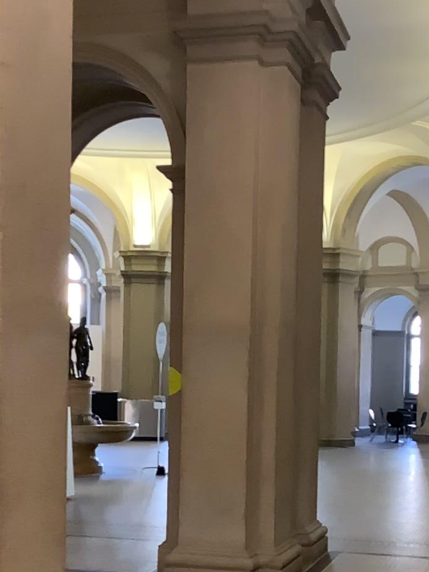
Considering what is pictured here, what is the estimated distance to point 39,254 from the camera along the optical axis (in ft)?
12.3

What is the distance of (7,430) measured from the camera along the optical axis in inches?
141

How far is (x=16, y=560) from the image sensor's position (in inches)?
142

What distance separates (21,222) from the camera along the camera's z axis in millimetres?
3676
